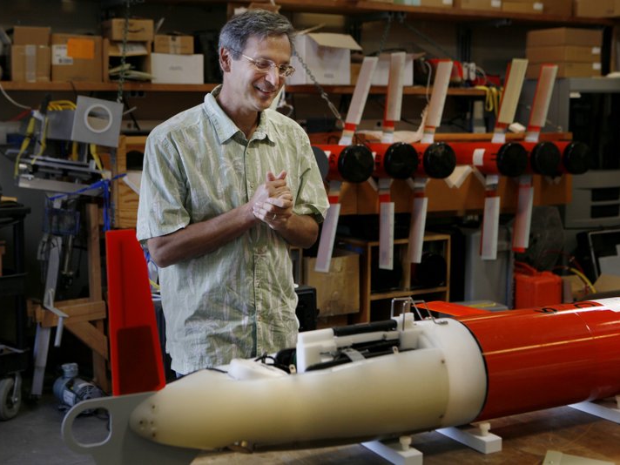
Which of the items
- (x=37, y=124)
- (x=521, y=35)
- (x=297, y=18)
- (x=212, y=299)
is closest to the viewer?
(x=212, y=299)

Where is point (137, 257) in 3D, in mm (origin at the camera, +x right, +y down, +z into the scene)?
(-282, 40, 1391)

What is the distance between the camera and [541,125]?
387 centimetres

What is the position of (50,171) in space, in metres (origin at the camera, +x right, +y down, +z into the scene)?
(-1.08, -0.25, 3.54)

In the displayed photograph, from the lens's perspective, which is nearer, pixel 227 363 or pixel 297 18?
pixel 227 363

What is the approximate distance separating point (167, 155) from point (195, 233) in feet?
0.57

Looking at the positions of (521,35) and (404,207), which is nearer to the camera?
(404,207)

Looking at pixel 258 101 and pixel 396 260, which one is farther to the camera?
pixel 396 260

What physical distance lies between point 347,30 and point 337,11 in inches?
10.0

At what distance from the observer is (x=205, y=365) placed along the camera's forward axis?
1760mm

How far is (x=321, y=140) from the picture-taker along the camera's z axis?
3.99 metres

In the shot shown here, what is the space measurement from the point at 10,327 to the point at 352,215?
5.74ft

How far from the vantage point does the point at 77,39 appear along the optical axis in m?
3.68

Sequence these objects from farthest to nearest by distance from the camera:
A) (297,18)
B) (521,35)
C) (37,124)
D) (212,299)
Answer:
(521,35), (297,18), (37,124), (212,299)

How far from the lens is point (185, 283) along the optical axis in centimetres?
178

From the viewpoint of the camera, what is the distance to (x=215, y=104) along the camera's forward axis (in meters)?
1.82

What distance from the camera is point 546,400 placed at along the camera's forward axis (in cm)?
170

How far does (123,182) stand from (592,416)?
2.25 m

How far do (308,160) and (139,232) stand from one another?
428 mm

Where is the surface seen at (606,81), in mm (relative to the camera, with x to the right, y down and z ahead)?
(1687, -860, 4861)

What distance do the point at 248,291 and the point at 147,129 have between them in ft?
8.70

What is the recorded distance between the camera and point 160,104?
14.2 feet

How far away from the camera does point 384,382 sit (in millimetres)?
1477
